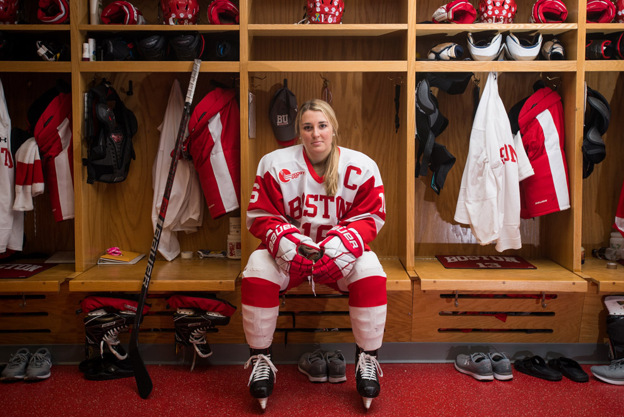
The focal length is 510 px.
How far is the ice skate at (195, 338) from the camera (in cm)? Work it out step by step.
Edges: (191, 308), (191, 371)
Physical size ≈ 28.4 cm
Apparent size = 371 - 308 = 63 px
Depth = focal length · physical size / apparent size = 510 · 28.4 / 63 = 229.9 cm
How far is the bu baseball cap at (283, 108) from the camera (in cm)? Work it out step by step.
Edges: (283, 78), (283, 147)
Physical size ≈ 36.0 cm
Apparent size = 147 - 78 = 69 px
Depth = focal length · physical size / apparent size = 510 · 36.0 / 69 = 266.1 cm
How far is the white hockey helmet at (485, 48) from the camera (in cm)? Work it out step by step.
Edges: (467, 45), (503, 45)
Physical size ≈ 17.3 cm
Apparent size = 503 - 467 = 36 px
Depth = focal length · physical size / apparent size = 510 · 17.3 / 36 = 245.1 cm
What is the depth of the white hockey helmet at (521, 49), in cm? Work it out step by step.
Edges: (504, 45), (541, 45)
Physical size ≈ 17.7 cm
Apparent size = 541 - 504 = 37 px
Depth = focal length · physical size / apparent size = 510 · 17.7 / 37 = 244.0 cm
